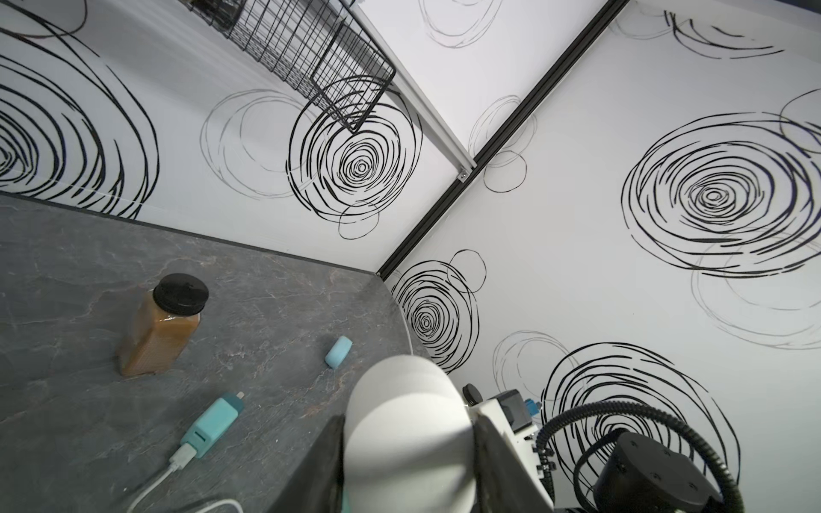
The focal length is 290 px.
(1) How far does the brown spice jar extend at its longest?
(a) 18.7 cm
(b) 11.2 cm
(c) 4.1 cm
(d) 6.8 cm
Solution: b
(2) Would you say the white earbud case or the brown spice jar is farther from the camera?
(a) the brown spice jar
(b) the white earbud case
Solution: a
